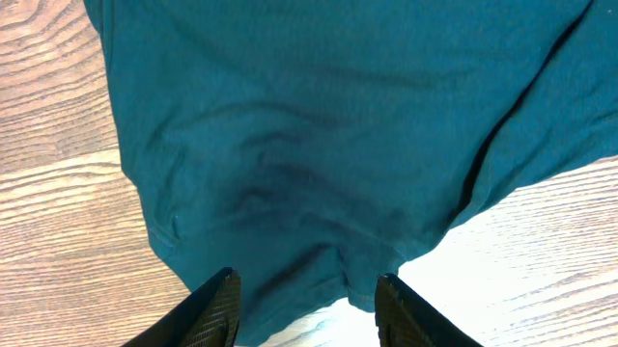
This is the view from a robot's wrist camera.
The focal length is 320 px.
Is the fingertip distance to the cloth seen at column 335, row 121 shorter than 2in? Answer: No
